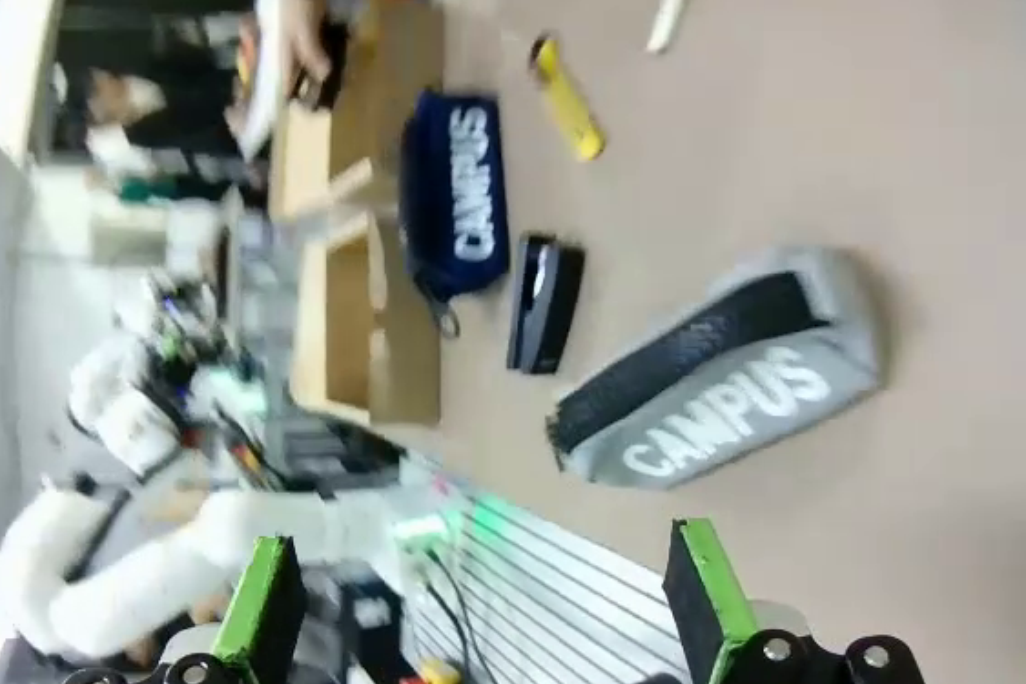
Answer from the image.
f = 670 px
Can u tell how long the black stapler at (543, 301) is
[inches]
I'd say 4.5 inches.
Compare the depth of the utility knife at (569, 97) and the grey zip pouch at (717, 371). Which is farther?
The more distant is the utility knife.
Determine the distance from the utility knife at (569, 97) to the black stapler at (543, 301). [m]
About 0.173 meters.
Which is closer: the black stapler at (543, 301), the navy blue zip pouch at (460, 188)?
Looks like the black stapler.
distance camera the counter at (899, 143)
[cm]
I'd say 27.7 centimeters.
